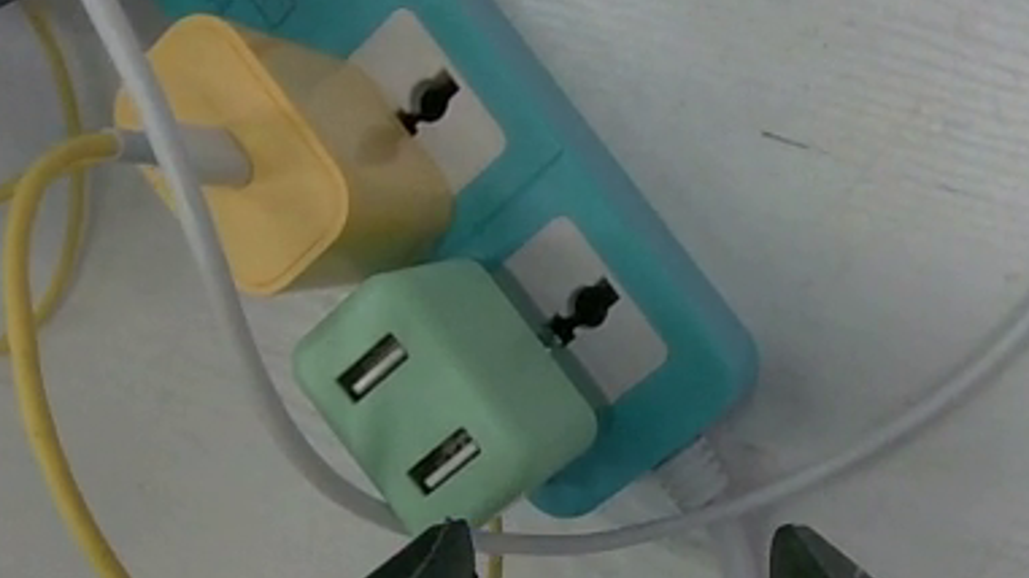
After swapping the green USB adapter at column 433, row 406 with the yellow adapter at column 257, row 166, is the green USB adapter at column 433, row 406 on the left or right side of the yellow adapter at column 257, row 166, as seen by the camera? Left.
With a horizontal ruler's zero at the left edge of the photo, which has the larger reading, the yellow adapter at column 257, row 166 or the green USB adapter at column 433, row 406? The green USB adapter.
